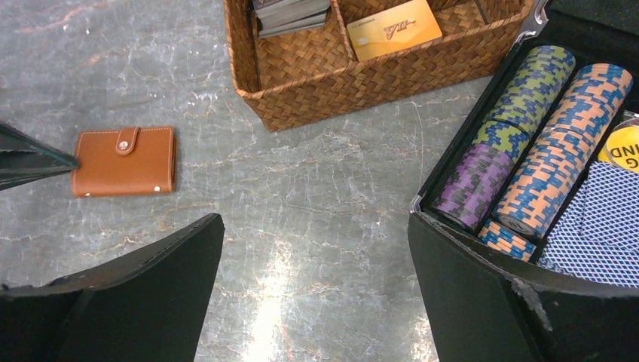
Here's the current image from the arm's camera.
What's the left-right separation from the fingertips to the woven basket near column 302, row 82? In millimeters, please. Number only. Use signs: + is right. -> -12
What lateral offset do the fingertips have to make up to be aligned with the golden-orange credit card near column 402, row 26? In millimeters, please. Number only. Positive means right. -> 88
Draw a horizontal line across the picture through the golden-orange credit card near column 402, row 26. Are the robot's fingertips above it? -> no
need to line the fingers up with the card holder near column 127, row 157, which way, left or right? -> left
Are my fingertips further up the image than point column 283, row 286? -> yes
